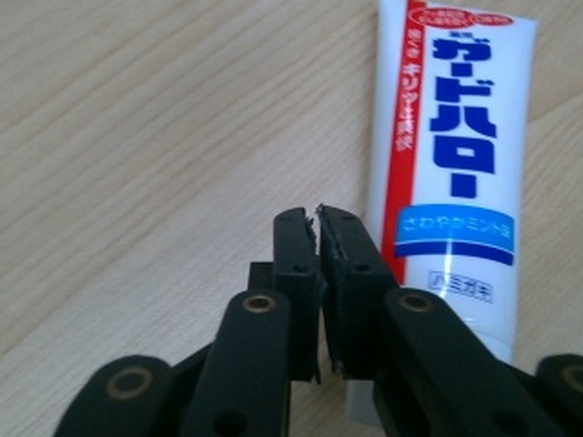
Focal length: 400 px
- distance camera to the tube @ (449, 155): 12cm.
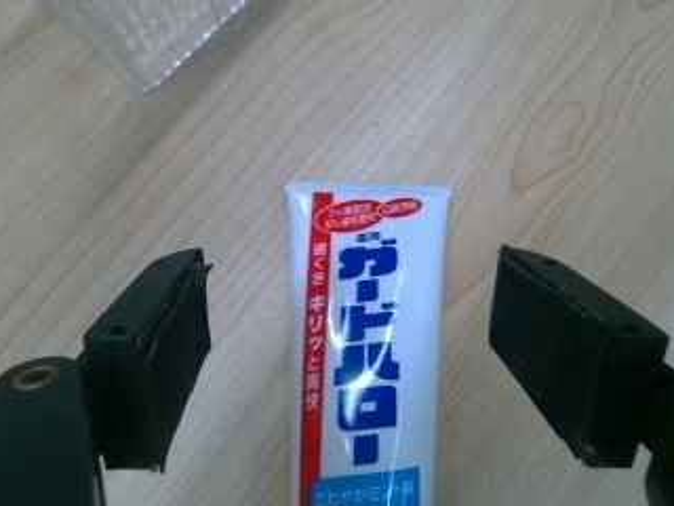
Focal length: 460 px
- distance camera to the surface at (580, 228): 18cm.
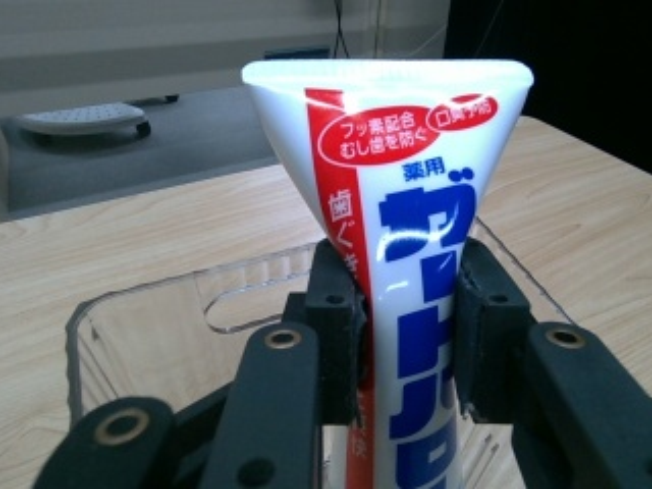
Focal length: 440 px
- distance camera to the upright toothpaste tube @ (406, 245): 8cm.
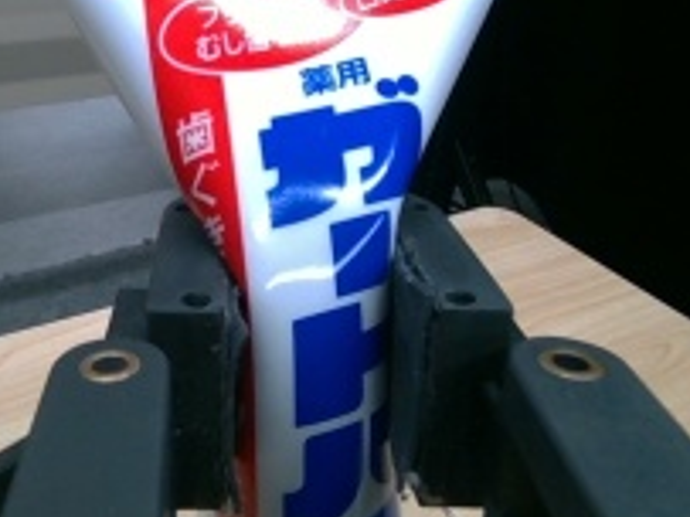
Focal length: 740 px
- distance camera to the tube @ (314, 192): 9cm.
